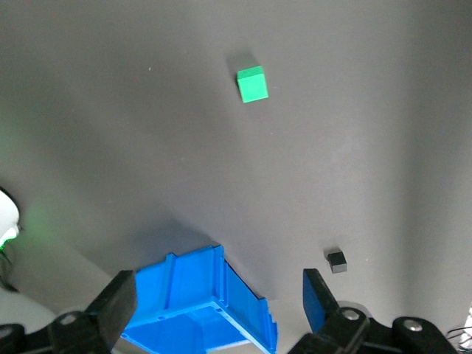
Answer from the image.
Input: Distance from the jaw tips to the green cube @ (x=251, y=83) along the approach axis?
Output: approx. 240 millimeters
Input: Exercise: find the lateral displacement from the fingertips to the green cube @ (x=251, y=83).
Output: right 28 millimeters
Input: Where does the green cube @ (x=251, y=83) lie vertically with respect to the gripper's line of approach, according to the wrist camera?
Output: up 173 millimeters
